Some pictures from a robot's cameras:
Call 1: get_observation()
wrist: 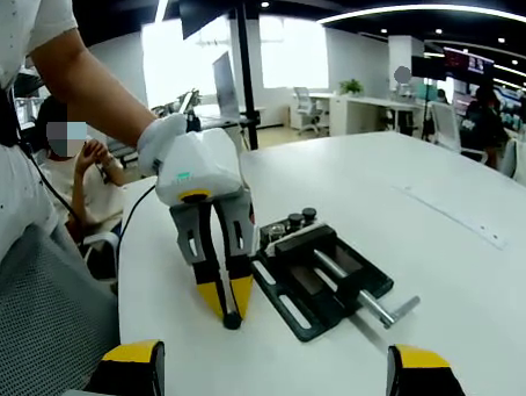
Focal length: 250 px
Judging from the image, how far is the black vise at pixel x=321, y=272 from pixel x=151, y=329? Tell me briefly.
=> Close to 210 millimeters.
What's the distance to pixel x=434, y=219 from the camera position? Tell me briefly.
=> Maybe 381 millimeters.
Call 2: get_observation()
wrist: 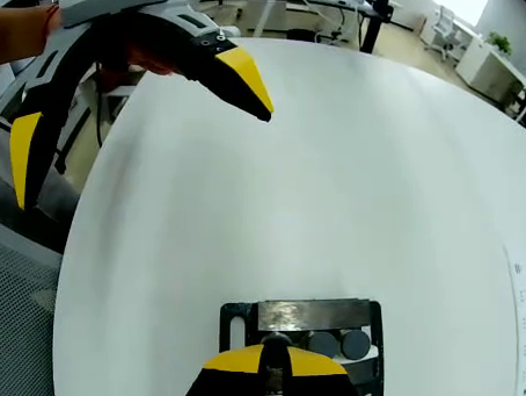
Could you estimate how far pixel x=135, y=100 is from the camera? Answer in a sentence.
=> The depth is 328 millimeters.
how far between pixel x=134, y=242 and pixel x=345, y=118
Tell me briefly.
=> approx 300 millimeters
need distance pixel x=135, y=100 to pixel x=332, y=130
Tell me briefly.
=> Close to 294 millimeters.
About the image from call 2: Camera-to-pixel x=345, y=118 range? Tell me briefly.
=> 316 millimeters or so.
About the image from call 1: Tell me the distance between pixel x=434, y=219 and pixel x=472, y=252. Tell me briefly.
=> Roughly 104 millimeters.
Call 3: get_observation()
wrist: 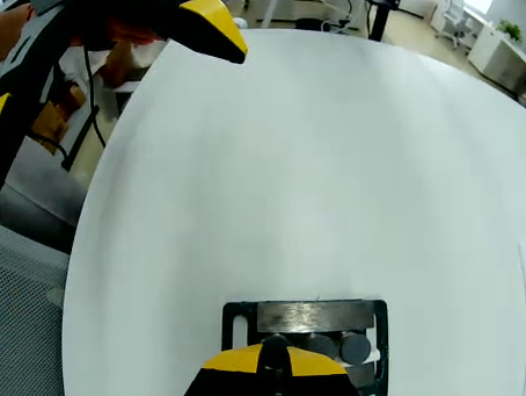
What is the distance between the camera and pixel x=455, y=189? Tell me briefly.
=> Maybe 239 millimeters.
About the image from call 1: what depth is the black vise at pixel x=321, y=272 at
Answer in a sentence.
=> It's 265 millimeters away.
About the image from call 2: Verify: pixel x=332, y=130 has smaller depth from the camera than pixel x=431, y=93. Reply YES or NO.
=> YES.
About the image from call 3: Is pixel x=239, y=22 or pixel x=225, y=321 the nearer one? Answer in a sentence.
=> Pixel x=225, y=321 is nearer the lens.
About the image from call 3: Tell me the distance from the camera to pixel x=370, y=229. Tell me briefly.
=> 217 millimeters or so.
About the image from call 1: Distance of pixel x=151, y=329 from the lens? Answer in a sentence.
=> I'd say 233 millimeters.
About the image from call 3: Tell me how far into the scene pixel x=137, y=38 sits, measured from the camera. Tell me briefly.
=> Around 144 millimeters.
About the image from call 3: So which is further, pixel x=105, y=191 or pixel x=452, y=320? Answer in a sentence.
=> Pixel x=105, y=191 sits farther back.
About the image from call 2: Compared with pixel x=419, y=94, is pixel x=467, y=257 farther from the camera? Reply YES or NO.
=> NO.
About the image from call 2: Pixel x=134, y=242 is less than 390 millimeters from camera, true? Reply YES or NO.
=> YES.
